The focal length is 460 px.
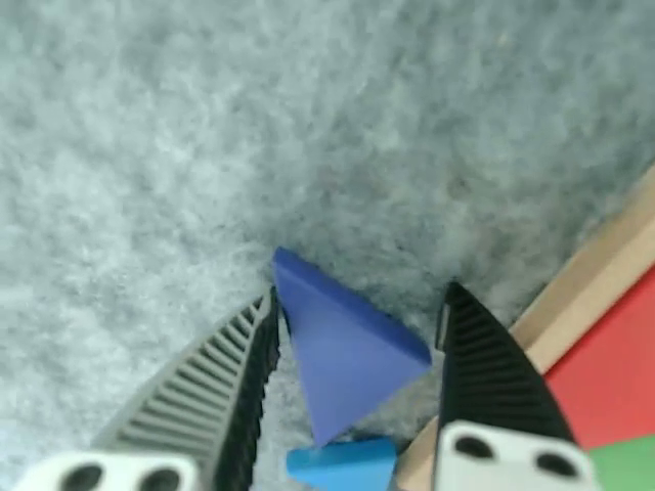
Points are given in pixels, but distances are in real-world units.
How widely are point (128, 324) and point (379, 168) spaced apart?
0.249 ft

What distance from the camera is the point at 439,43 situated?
0.08 m

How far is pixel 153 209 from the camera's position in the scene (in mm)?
101

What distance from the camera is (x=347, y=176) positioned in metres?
0.10

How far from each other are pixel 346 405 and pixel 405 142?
0.07 m

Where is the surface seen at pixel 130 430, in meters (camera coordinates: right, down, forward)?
(-0.034, 0.032, 0.081)

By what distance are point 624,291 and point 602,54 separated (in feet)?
0.17

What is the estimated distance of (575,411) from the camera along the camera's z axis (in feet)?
0.41

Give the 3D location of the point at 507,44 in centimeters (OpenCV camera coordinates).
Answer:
(3.2, -3.6, 8.2)

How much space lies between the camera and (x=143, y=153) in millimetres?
93

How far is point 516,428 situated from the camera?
8.0cm

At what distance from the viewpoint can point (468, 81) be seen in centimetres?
8.6

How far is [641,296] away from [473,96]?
60 mm

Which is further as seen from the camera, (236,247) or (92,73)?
(236,247)

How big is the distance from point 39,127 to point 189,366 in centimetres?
5.6

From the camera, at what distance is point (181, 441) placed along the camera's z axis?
0.08 meters

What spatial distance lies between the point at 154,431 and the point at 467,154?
0.08 meters

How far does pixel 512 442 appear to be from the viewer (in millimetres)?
74

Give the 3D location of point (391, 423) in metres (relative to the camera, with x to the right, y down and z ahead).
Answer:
(0.020, 0.054, 0.143)
